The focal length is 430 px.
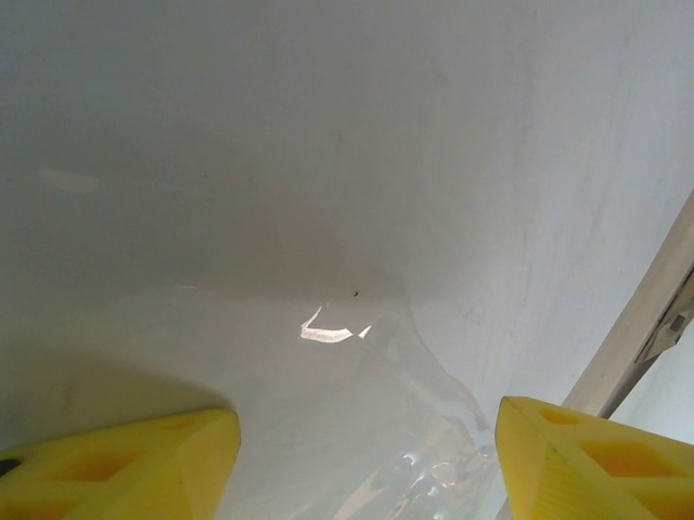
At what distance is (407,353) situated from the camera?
0.112 metres

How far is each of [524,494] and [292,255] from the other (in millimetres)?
62

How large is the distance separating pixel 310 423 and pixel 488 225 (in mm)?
65

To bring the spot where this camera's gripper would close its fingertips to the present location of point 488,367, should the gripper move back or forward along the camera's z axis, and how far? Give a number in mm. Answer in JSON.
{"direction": "forward", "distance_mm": 46}

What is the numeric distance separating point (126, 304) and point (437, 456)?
0.122 metres

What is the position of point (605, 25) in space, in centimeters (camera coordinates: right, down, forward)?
(5.8, -5.4, 9.6)

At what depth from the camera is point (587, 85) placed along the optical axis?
102mm

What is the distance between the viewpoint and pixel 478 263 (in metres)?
0.111

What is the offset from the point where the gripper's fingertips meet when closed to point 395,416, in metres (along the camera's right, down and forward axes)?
(0.011, 0.010, 0.029)

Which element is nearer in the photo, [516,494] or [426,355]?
[516,494]

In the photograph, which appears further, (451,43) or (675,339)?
(675,339)

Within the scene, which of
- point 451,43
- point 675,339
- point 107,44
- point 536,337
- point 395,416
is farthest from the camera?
point 675,339

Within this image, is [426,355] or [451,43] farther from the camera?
[426,355]

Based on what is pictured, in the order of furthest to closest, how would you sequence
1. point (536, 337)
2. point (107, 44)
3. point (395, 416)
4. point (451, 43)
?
point (536, 337) > point (395, 416) > point (451, 43) > point (107, 44)

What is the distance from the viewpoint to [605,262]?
15.0cm

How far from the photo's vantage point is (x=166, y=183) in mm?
62

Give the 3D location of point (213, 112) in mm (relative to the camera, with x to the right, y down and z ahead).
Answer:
(-20, -21, 61)

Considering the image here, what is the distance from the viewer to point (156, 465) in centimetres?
6.4

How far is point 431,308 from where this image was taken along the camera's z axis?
0.109m

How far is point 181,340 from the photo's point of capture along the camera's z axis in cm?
7.5

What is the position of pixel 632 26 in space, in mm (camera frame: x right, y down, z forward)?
(67, -56, 101)

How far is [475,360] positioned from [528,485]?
0.057 m

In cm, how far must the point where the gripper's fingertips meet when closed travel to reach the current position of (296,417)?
1.6

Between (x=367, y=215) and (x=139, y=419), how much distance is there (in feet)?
0.188

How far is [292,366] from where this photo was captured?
3.61 inches

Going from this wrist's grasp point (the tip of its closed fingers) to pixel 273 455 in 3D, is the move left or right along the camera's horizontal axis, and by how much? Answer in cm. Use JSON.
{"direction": "left", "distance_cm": 2.0}
